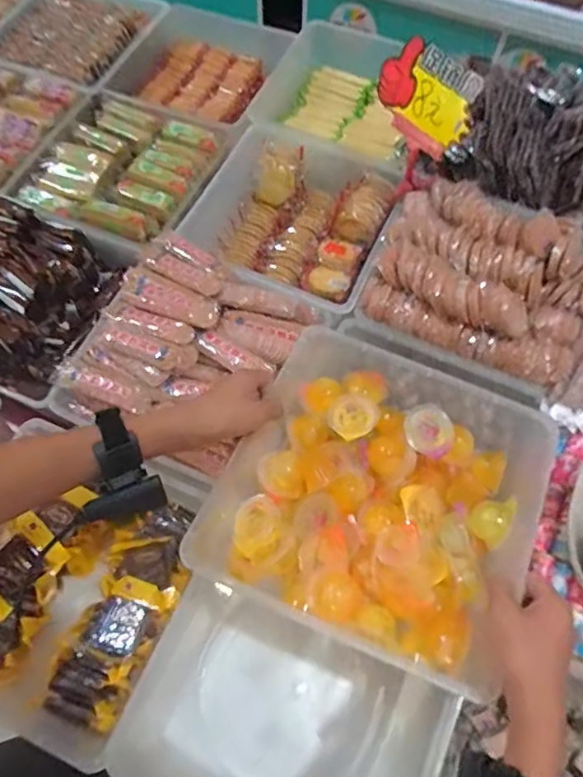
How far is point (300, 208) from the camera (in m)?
0.80
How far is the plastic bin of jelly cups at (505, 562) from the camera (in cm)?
55.9
